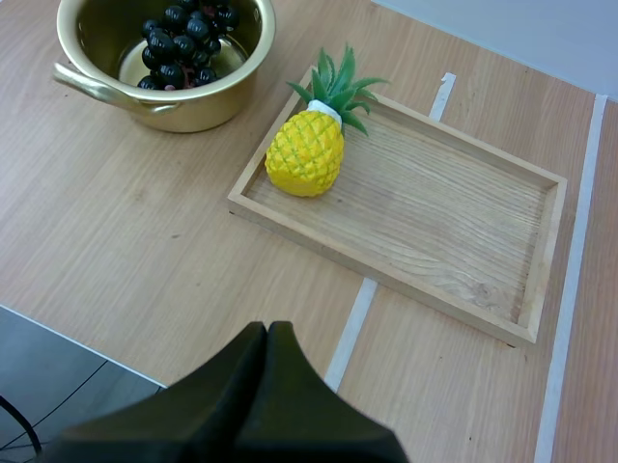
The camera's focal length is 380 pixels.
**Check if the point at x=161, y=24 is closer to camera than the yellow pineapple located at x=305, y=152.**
no

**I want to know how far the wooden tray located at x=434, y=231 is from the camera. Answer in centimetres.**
~32.4 centimetres

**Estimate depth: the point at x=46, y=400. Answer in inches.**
~32.6 inches

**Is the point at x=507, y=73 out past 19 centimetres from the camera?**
yes

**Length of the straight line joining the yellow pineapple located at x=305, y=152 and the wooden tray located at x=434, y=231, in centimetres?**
~13.5 centimetres

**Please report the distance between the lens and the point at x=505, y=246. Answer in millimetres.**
~327 millimetres

